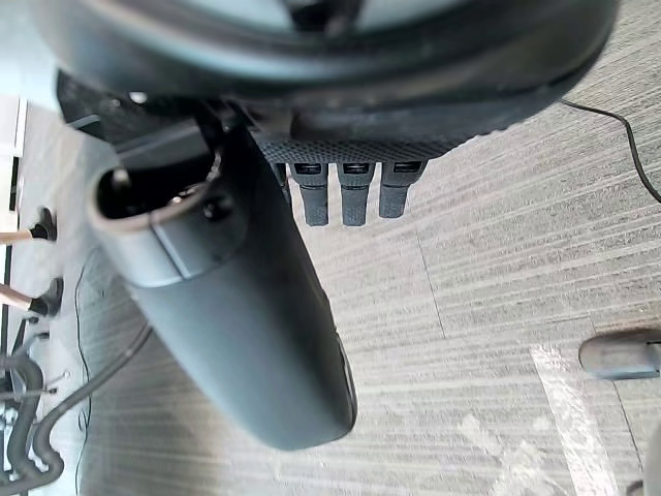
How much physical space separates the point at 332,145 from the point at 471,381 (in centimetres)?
65.1

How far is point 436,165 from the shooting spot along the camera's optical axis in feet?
2.251

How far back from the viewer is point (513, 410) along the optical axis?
1.831 feet

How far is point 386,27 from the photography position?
3.9 centimetres

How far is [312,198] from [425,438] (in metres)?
0.667

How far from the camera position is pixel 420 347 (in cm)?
66.7

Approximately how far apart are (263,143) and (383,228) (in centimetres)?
68.6

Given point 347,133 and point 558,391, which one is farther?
point 558,391

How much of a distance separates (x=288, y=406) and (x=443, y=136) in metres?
0.066

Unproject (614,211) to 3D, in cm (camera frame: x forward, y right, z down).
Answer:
(50.4, 45.9, -6.7)

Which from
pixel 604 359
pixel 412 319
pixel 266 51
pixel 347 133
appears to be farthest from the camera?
pixel 412 319

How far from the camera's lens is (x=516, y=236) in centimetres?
58.3

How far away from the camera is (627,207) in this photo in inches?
19.48

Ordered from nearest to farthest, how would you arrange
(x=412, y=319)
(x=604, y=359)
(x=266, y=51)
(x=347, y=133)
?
(x=266, y=51) < (x=347, y=133) < (x=604, y=359) < (x=412, y=319)

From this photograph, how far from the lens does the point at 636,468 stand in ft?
1.489

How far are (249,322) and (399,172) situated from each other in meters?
0.096

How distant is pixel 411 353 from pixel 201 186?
697 mm

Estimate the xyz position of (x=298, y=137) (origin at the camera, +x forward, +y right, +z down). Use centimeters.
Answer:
(6.8, -0.8, -2.5)

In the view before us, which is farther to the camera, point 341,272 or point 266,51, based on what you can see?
point 341,272

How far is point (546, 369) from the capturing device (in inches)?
21.14

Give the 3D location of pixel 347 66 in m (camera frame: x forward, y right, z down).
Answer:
(0.043, 0.002, -0.025)

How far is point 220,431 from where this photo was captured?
1.019 metres
